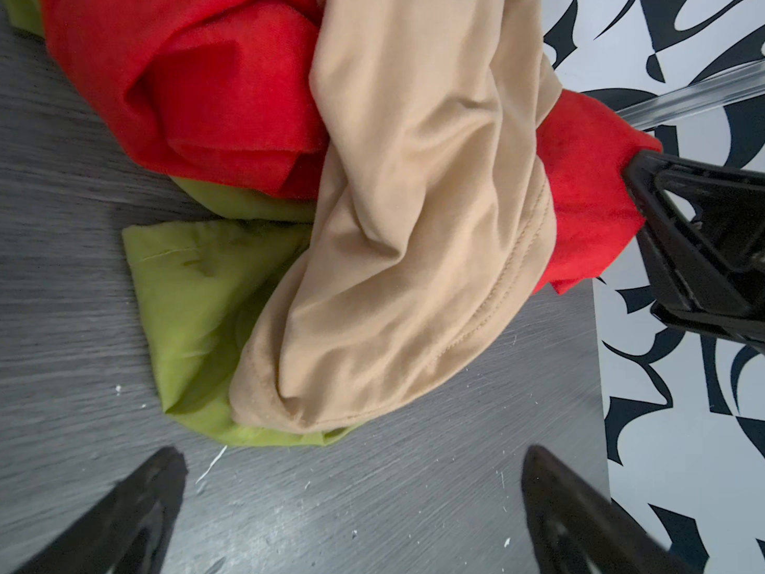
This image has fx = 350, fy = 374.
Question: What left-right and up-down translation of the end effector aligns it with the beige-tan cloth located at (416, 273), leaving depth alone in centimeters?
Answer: right: 2.8 centimeters; up: 2.9 centimeters

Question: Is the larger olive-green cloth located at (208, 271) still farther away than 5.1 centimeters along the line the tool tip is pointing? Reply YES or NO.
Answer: YES

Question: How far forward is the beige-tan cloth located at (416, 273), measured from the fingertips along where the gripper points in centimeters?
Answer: approximately 5.4 centimeters

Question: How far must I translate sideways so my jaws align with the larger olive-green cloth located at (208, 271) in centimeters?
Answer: left: 5.7 centimeters

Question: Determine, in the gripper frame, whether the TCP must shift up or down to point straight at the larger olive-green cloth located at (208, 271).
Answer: up

